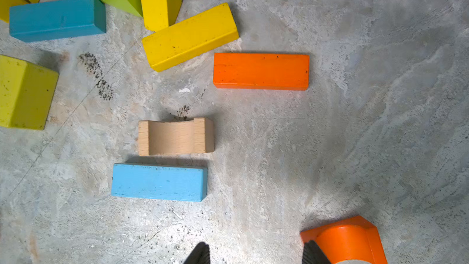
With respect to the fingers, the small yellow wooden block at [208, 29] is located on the left.
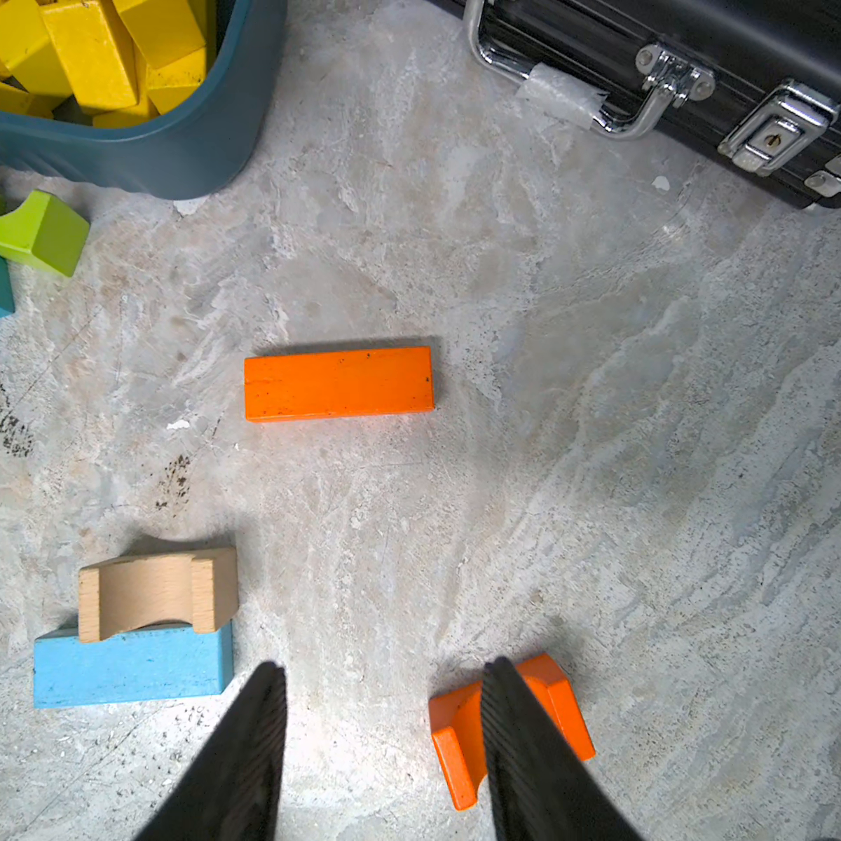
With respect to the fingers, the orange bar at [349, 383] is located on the left.
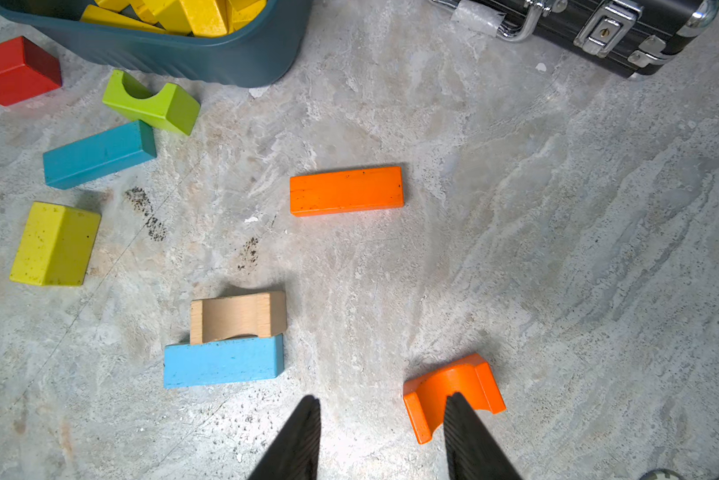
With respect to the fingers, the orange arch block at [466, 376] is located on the right.
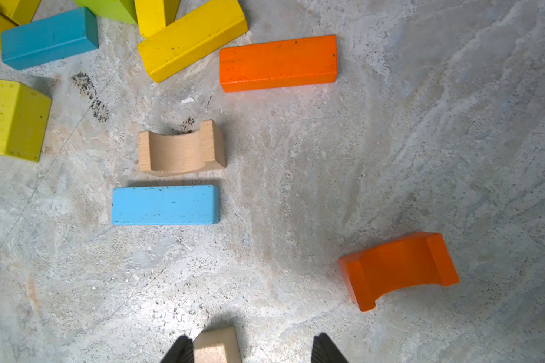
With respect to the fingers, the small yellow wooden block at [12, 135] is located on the left.
